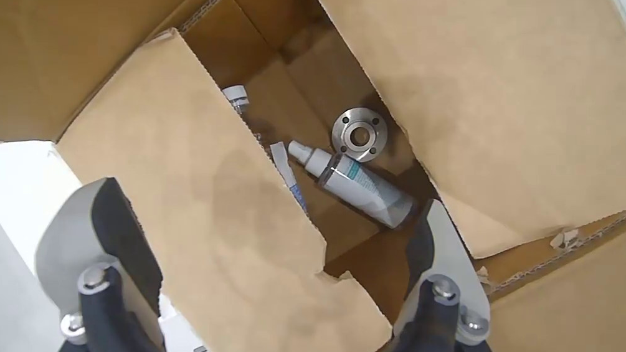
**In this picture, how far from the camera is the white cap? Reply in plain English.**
It's roughly 302 mm from the lens.

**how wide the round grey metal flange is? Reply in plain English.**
About 56 mm.

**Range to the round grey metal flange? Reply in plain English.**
Its depth is about 293 mm.

